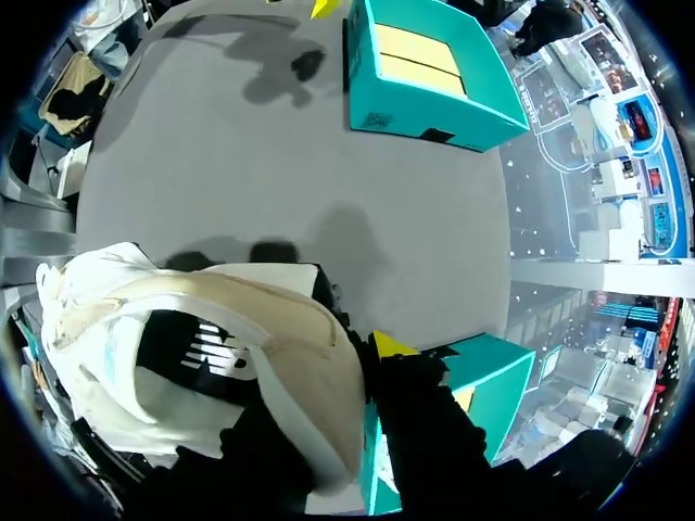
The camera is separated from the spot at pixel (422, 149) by 38 centimeters.
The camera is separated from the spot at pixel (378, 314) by 36 centimeters.
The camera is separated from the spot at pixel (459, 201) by 40 centimeters.
